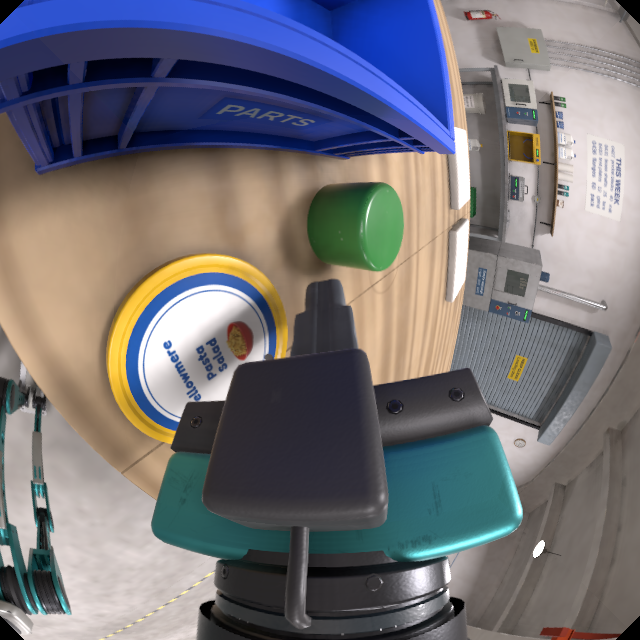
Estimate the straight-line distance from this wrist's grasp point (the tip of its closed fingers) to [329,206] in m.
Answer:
0.062

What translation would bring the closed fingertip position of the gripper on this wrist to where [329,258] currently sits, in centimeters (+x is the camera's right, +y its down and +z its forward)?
(0.2, -3.2, 2.6)

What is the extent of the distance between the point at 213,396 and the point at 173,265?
3.14 inches

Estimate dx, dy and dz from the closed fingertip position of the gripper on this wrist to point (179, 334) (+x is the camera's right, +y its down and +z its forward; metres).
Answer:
(-0.075, 0.019, -0.039)

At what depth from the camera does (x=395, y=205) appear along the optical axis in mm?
170

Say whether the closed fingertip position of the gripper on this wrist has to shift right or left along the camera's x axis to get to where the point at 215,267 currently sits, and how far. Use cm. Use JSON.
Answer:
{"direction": "left", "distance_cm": 5.8}

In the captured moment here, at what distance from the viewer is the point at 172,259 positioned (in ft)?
0.369

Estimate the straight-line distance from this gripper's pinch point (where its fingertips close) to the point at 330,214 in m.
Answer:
0.056

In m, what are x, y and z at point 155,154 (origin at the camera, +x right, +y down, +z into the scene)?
(-0.076, -0.077, 0.088)

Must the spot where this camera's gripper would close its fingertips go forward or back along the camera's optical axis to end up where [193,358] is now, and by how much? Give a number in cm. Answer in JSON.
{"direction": "back", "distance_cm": 3.0}

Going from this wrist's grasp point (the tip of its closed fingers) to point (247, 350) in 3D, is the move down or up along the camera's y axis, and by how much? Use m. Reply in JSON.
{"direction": "down", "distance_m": 0.031}

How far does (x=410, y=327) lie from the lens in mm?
388

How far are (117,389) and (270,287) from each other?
10.3 centimetres

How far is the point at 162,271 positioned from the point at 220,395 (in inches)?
3.21

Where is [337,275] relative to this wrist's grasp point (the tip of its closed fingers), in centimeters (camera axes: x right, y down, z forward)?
(1.0, -2.5, 5.8)

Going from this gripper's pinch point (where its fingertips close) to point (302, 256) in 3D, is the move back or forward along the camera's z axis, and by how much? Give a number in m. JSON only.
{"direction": "forward", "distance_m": 0.022}

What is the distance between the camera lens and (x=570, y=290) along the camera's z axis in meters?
2.659

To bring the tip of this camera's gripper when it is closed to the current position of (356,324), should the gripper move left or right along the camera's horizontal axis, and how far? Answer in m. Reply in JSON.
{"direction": "right", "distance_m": 0.032}

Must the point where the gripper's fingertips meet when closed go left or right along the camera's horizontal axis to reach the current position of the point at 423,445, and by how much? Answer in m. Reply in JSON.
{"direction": "right", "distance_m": 0.020}

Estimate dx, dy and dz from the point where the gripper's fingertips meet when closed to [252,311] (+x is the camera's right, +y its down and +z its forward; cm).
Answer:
(-4.4, 0.7, -0.7)
